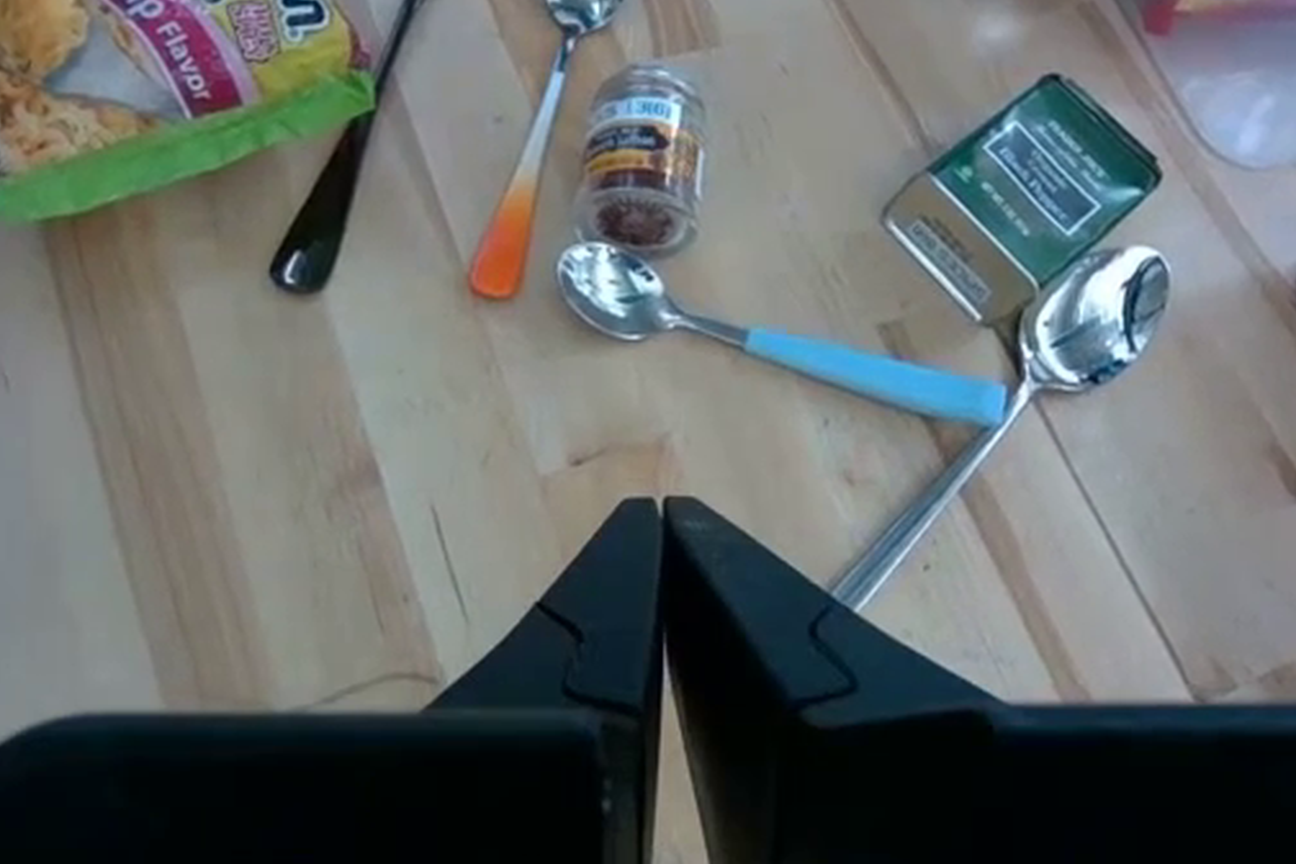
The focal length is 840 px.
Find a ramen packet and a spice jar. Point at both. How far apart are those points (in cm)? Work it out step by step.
Ramen packet: pixel (165, 55), depth ≈ 23.7 cm
Spice jar: pixel (644, 145), depth ≈ 26.0 cm
Gap across the image ≈ 13.8 cm
Depth gap = 26.0 - 23.7 = 2.3 cm
Distance = √(gap across the image² + depth gap²) = √(13.8² + 2.3²) = 14.0 cm
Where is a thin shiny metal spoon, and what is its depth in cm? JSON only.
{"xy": [1091, 320], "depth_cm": 28.5}
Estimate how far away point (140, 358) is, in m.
0.256
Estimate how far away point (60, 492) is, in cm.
24.0
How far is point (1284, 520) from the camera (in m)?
0.294
